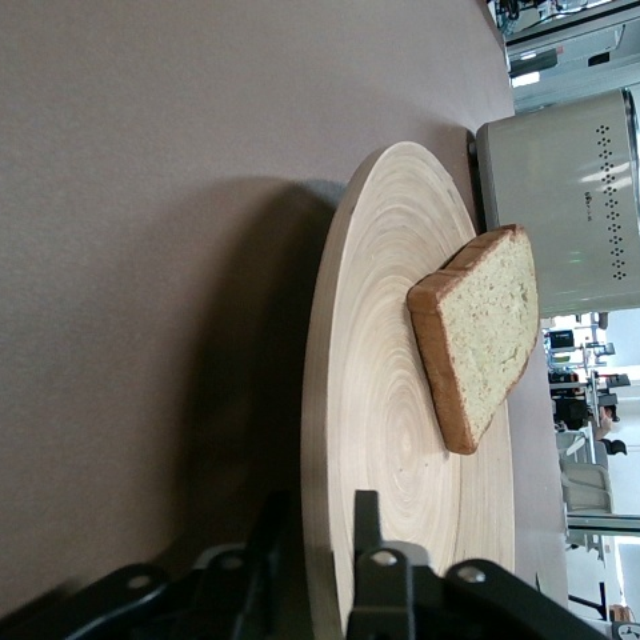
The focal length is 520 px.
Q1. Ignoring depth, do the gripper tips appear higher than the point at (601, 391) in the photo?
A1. no

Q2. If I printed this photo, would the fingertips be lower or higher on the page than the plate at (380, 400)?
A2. lower

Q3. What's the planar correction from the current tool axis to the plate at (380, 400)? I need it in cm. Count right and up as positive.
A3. [2.1, 2.1]

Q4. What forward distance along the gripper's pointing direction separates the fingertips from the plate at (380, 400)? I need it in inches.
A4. 3.0

